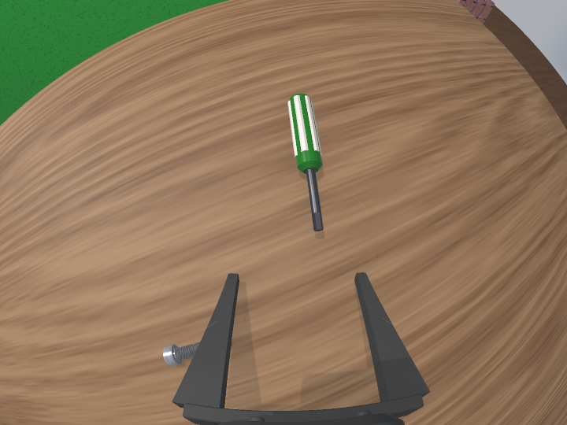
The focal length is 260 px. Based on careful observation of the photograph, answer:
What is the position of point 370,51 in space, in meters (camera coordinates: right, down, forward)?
(0.083, -0.153, 0.203)

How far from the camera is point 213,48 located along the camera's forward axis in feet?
0.66

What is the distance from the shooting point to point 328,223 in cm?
15.4

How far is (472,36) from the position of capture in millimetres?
233

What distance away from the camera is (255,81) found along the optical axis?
7.36 inches

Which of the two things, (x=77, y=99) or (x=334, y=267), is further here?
(x=77, y=99)

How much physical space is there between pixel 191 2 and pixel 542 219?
0.60m

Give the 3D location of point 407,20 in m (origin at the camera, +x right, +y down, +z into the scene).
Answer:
(0.151, -0.233, 0.227)

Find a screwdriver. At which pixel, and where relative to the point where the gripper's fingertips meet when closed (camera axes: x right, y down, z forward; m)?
(306,149), offset (0.006, -0.073, 0.015)

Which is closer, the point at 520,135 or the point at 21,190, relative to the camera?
the point at 21,190

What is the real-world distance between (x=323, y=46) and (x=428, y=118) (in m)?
0.12

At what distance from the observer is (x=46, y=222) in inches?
5.95

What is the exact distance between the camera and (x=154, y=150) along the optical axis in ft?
0.55

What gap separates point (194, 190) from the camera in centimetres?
16.0

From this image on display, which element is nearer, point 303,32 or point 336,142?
point 336,142

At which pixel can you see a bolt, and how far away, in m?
(179, 353), 0.122 m

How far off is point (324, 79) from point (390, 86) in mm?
58

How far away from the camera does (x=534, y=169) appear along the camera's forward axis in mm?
172

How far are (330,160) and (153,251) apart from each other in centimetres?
12.9
